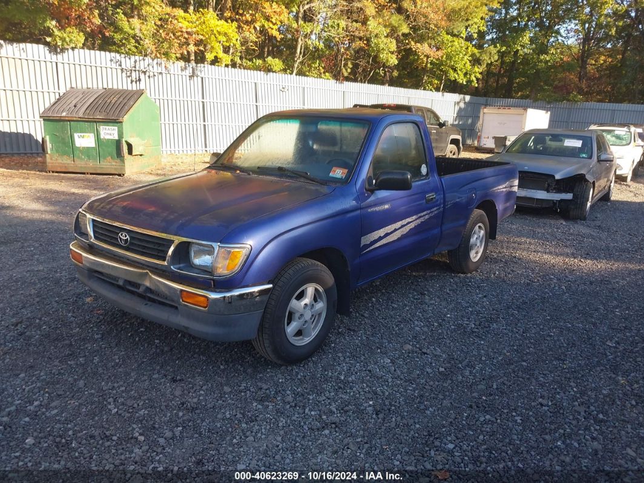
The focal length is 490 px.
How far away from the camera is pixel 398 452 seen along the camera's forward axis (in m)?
2.71

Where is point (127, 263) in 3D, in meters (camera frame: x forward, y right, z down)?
(3.30, -1.32, 0.15)

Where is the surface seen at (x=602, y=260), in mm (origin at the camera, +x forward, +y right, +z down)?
(6504, 3735, 250)

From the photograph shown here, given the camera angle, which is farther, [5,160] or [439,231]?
[5,160]

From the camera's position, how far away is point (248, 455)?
8.66 ft

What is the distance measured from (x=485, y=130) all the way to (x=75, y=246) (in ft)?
64.5

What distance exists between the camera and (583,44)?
3219 cm

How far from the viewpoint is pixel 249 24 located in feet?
65.9

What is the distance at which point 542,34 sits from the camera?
30672 mm

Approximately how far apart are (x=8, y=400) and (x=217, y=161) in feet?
8.40

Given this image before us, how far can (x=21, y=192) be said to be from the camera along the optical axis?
29.8 feet

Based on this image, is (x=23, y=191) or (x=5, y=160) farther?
(x=5, y=160)

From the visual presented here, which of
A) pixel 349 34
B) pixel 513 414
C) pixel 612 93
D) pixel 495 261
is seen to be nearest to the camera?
pixel 513 414

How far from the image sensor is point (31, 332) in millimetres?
3781

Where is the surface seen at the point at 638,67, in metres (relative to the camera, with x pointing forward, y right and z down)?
(30.70, 19.88, -10.91)

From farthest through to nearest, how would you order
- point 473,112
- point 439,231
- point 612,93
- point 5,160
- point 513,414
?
point 612,93 → point 473,112 → point 5,160 → point 439,231 → point 513,414

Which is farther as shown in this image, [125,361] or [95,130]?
[95,130]

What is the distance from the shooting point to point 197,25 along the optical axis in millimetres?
16422

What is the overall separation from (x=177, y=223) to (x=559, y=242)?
6.15 m

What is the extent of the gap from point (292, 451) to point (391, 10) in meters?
25.9

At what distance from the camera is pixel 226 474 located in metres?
2.50

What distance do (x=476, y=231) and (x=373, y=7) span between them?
1989 centimetres

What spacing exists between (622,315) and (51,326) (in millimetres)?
5075
